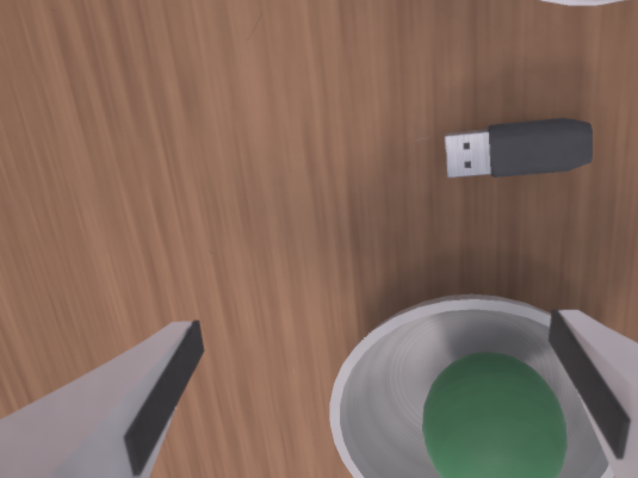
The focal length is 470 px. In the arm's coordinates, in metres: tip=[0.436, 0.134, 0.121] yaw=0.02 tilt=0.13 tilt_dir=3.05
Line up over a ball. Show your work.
Ball: at (494, 421)
Where the gripper would land: (397, 228)
Offset right in the image ≈ 0.026 m
Offset up in the image ≈ -0.035 m
Image right, in the arm's axes = (cos(yaw), sin(yaw)) = (cos(0.02), sin(0.02)) = (1.000, 0.020)
Image up, in the arm's axes = (-sin(yaw), cos(yaw)) = (-0.020, 1.000)
Move = offset right · image right + offset up · image up = 0.026 · (1.000, 0.020) + (-0.035) · (-0.020, 1.000) = (0.027, -0.034) m
Target = tip + move = (0.436, 0.134) + (0.027, -0.034) = (0.463, 0.100) m
Length of the move = √(0.027² + (-0.034)²) = 0.043 m
Lined up to begin with (within 0.02 m)? 0.043 ≥ 0.02, so no
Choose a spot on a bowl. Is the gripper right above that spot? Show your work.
Bowl: at (408, 371)
Where the gripper would land: (397, 228)
Offset right in the image ≈ 0.003 m
Offset up in the image ≈ -0.050 m
Image right, in the arm's axes = (cos(yaw), sin(yaw)) = (cos(0.02), sin(0.02)) = (1.000, 0.020)
Image up, in the arm's axes = (-sin(yaw), cos(yaw)) = (-0.020, 1.000)
Move = offset right · image right + offset up · image up = 0.003 · (1.000, 0.020) + (-0.050) · (-0.020, 1.000) = (0.004, -0.050) m
Target = tip + move = (0.436, 0.134) + (0.004, -0.050) = (0.440, 0.084) m
Length of the move = √(0.004² + (-0.050)²) = 0.050 m
Lined up (within 0.02 m)? 0.050 ≥ 0.02, so no
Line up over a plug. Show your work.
Plug: at (520, 148)
Where the gripper would land: (397, 228)
Offset right in the image ≈ 0.034 m
Offset up in the image ≈ 0.027 m
Image right, in the arm's axes = (cos(yaw), sin(yaw)) = (cos(0.02), sin(0.02)) = (1.000, 0.020)
Image up, in the arm's axes = (-sin(yaw), cos(yaw)) = (-0.020, 1.000)
Move = offset right · image right + offset up · image up = 0.034 · (1.000, 0.020) + 0.027 · (-0.020, 1.000) = (0.033, 0.028) m
Target = tip + move = (0.436, 0.134) + (0.033, 0.028) = (0.469, 0.162) m
Length of the move = √(0.033² + 0.028²) = 0.043 m
Lined up to begin with (within 0.02 m)? 0.043 ≥ 0.02, so no
